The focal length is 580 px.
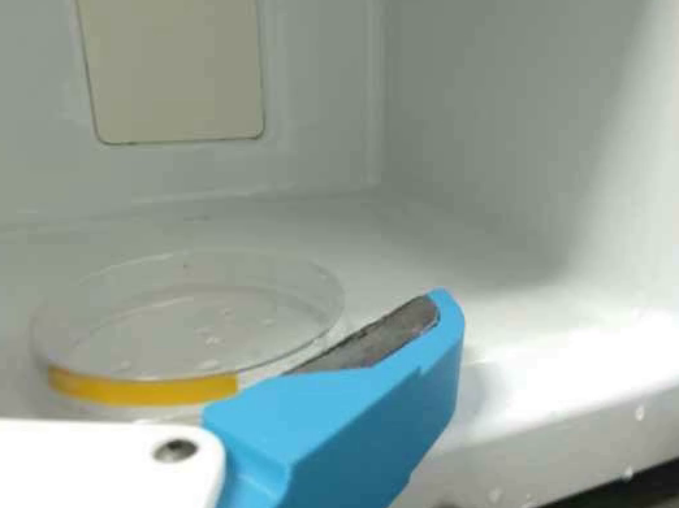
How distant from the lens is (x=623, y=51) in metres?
0.219

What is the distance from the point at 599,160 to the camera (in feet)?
0.770

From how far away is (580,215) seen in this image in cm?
24.5

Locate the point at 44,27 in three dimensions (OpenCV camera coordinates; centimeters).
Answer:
(-15.3, -11.8, 31.0)

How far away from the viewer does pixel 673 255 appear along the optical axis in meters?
0.205

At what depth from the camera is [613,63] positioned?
0.224m

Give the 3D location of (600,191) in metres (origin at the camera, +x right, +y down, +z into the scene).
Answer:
(0.106, -0.025, 0.235)

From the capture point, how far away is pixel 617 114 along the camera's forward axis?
0.737 feet

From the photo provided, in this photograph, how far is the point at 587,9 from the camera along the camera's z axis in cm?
23.4

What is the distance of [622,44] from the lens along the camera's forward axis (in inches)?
8.63

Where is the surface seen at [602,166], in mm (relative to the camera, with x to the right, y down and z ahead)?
(106, -35, 233)

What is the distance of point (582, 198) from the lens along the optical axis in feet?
0.800

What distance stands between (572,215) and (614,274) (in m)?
0.034

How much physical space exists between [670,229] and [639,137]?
0.121 feet
